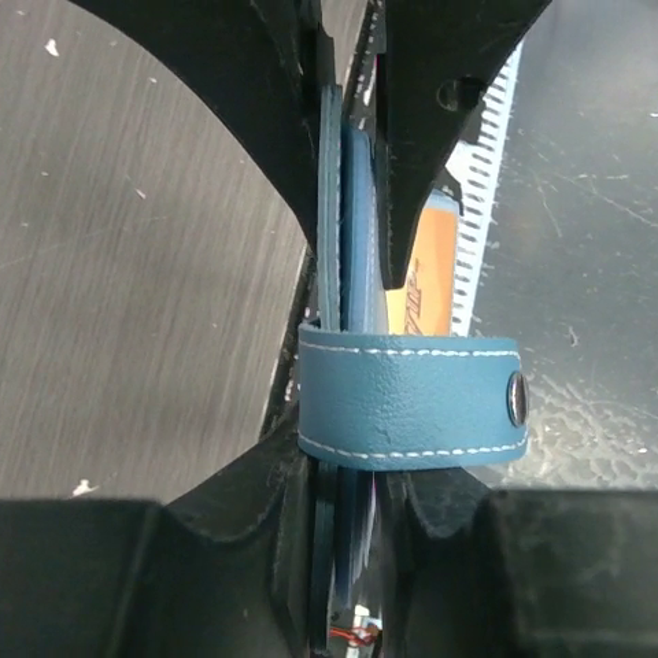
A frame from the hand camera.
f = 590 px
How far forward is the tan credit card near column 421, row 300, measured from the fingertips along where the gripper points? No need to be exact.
6 centimetres
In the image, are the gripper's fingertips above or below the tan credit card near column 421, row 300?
Below
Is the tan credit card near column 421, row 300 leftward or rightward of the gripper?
Right
